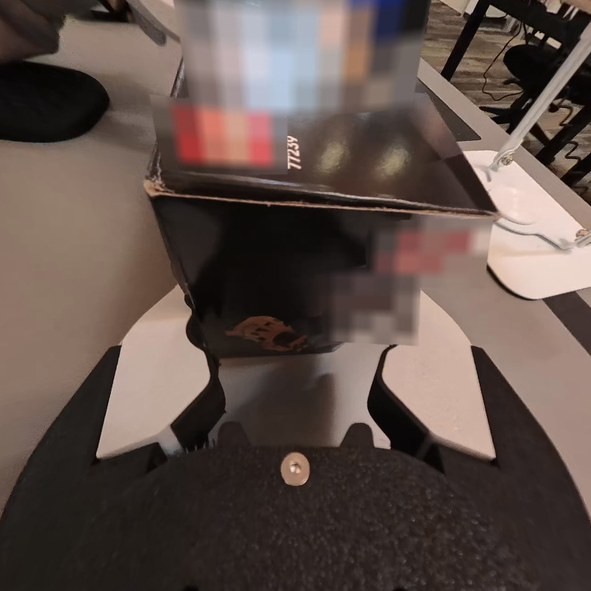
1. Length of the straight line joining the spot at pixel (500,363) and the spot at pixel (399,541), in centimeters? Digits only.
22.0
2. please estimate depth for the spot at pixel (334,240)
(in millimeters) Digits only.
76
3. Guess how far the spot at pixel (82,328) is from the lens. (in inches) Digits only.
6.8
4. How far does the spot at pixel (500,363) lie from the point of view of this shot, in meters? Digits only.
0.202
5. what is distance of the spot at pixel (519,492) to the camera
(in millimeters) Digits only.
50
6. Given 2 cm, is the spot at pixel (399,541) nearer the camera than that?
No
